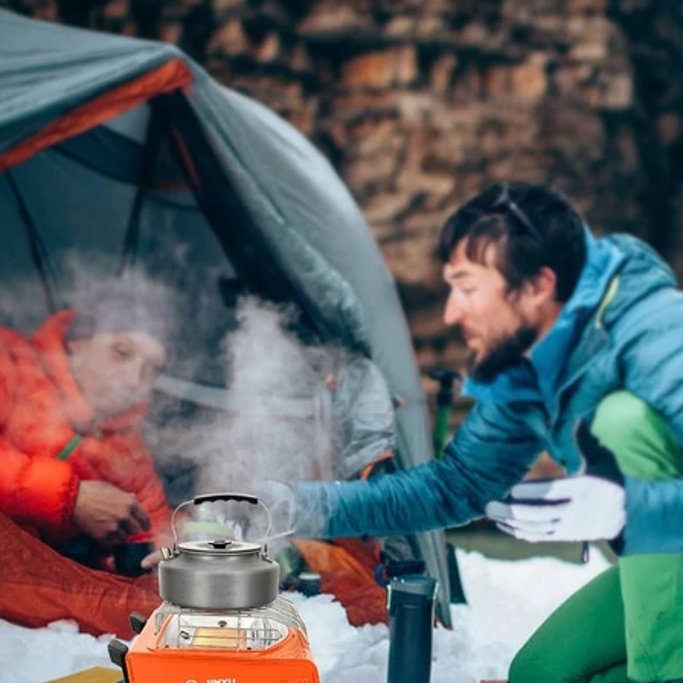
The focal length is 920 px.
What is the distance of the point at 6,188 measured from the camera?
127 inches

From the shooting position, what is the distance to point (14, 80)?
221 centimetres

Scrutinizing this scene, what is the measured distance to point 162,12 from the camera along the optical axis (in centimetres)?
665

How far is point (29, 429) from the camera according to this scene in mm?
2434

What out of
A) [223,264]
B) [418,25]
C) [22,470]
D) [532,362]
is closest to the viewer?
[532,362]

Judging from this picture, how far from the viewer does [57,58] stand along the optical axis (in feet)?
7.48

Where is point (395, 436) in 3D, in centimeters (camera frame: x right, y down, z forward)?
(14, 25, 237)

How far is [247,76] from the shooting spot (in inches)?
263

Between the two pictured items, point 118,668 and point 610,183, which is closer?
point 118,668

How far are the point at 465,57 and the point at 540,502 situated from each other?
599cm

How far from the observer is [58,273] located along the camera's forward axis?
334 cm

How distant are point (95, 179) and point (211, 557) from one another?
2.37 m

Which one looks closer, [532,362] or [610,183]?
[532,362]

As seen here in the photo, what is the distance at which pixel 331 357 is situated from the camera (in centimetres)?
251

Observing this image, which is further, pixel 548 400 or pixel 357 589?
pixel 357 589

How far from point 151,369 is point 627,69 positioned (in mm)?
5408

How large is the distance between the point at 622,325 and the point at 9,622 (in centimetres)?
141

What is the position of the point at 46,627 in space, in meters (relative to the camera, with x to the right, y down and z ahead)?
(-0.64, 0.62, 1.97)

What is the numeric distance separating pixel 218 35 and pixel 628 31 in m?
3.08

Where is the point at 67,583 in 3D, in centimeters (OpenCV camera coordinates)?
(-61, 54, 203)

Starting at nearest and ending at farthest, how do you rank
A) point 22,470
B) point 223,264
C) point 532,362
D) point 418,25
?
1. point 532,362
2. point 22,470
3. point 223,264
4. point 418,25

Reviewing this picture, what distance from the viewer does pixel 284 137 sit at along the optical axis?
119 inches

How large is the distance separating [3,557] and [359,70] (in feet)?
18.0
